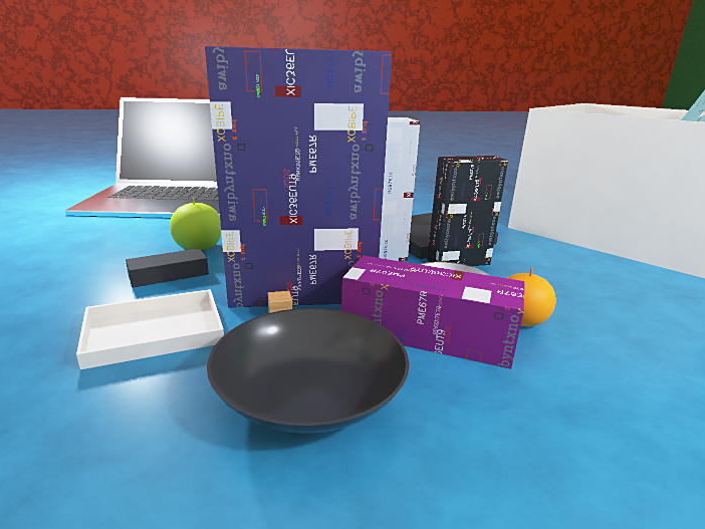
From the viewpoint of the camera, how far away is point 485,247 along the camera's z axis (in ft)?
2.371

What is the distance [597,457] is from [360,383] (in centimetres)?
20.5

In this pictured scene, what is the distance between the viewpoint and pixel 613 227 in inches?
31.00

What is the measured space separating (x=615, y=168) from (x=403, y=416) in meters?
0.594

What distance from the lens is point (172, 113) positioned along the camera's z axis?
44.24 inches

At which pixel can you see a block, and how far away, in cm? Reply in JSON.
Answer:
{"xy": [279, 301], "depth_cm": 54.3}

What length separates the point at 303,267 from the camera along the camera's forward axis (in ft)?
1.874

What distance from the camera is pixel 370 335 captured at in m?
0.475

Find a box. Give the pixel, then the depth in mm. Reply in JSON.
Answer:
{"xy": [466, 209], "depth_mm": 687}

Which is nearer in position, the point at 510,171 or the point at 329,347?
the point at 329,347

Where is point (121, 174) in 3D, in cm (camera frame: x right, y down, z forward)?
(-55.9, -21.7, 110.5)

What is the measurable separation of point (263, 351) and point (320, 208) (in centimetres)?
18.2

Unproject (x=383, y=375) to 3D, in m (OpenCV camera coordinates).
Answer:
(0.029, 0.105, 0.433)

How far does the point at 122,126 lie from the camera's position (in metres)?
1.117

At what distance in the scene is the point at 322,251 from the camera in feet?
1.858

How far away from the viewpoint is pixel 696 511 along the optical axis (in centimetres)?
33.0

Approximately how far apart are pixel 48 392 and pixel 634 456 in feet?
1.682

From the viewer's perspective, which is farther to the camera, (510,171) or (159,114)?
(510,171)

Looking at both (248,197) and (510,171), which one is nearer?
(248,197)
